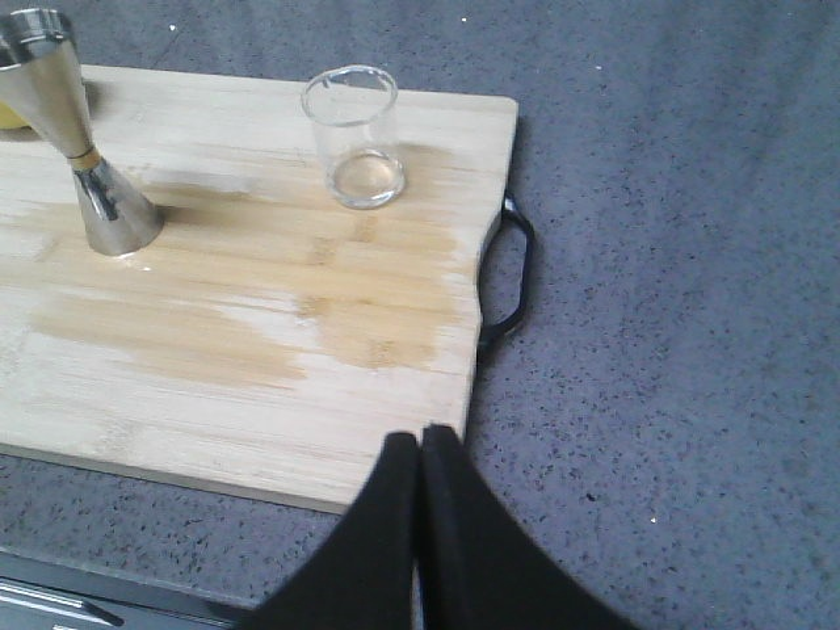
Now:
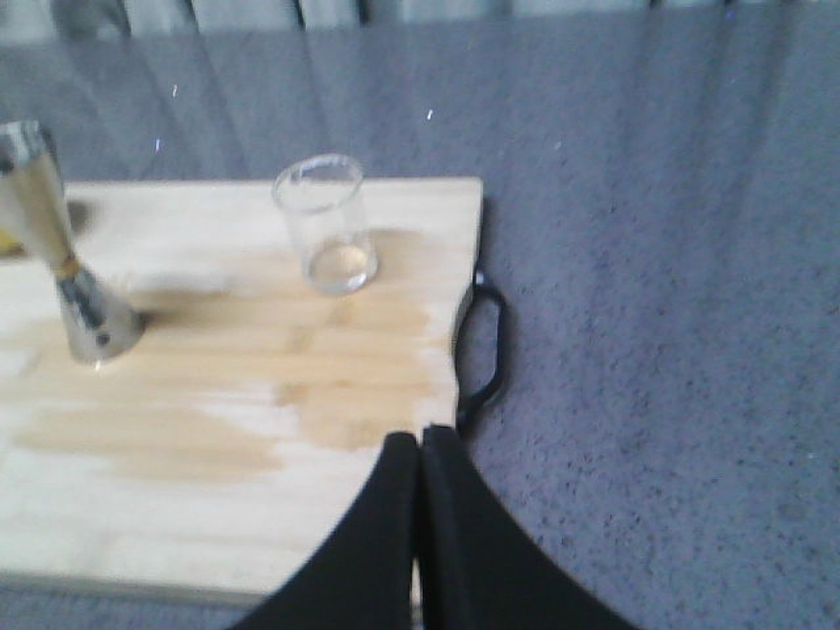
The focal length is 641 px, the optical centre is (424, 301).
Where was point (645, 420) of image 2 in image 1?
[662, 365]
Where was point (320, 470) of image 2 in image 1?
[340, 385]
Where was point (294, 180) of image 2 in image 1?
[324, 88]
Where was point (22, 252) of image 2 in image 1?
[34, 133]
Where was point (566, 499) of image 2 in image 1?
[578, 433]
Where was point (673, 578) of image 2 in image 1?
[676, 518]
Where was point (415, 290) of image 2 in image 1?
[442, 212]
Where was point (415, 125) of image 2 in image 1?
[448, 30]
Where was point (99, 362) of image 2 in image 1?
[117, 255]
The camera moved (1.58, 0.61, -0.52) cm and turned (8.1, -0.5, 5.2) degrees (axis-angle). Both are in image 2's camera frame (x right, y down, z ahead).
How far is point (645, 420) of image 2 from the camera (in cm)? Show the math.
Match in image 1: (662, 365)
Lens distortion: small
With the camera's turn undone = (662, 365) rotated by (-8.1, 0.5, -5.2) degrees = (683, 436)
Parallax in x = 683 - 645 = 38 px
Pixels from centre = 683 - 424 = 259 px
Depth = (focal length · move right - pixels from centre · move ahead) / parallax = (641 · 1.58 - 259 · (-0.52)) / 38 = (1012.78 - (-134.68)) / 38 = 1147.46 / 38 = 30.2 cm
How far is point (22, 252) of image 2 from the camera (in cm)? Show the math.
Match in image 1: (34, 133)
Lens distortion: small
With the camera's turn undone = (34, 133) rotated by (-8.1, 0.5, -5.2) degrees = (41, 262)
Parallax in x = 41 - 22 = 19 px
Pixels from centre = 41 - 424 = -383 px
Depth = (focal length · move right - pixels from centre · move ahead) / parallax = (641 · 1.58 - (-383) · (-0.52)) / 19 = (1012.78 - 199.16) / 19 = 813.62 / 19 = 42.8 cm
